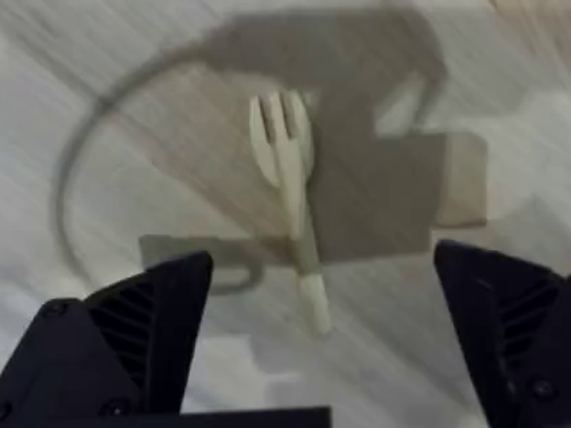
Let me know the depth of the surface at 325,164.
about 20.9 centimetres

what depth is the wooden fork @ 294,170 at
about 20.3 centimetres

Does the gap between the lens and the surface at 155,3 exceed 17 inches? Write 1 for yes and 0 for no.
0

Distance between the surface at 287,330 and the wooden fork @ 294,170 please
about 8.3 centimetres

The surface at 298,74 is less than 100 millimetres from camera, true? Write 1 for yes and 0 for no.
0

